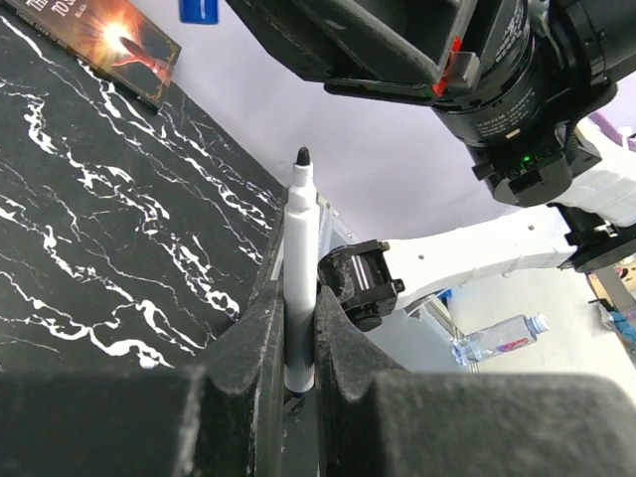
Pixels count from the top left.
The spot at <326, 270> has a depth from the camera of 452 millimetres.
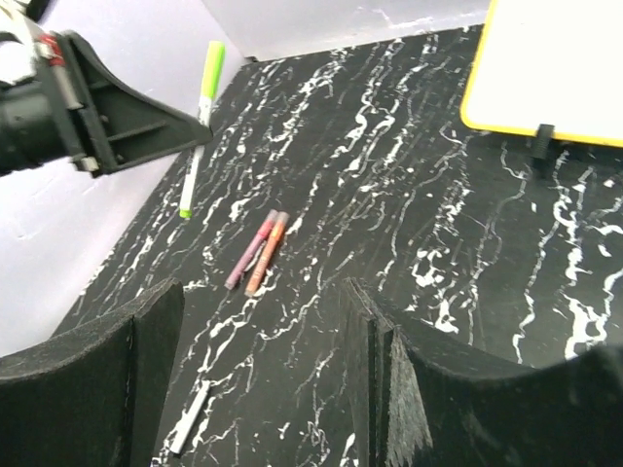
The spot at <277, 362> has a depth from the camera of 436 millimetres.
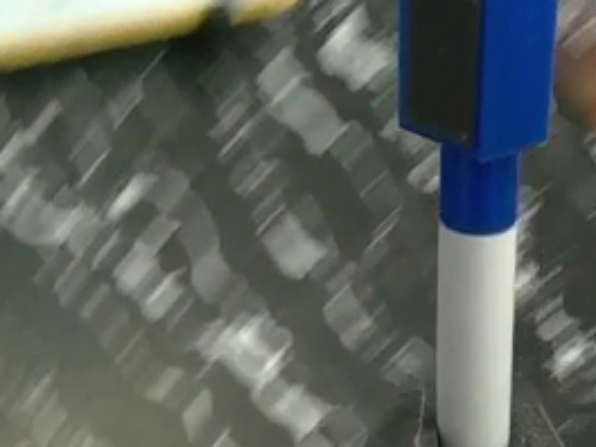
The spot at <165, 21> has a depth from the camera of 459 millimetres.
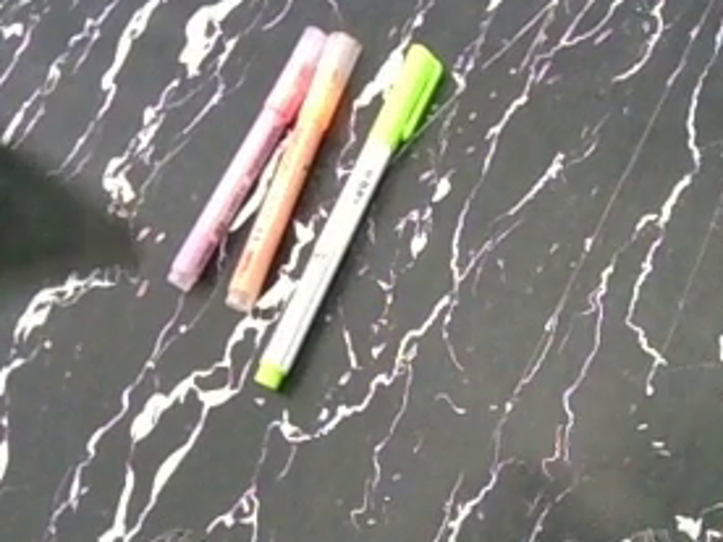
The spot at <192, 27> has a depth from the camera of 559 millimetres.
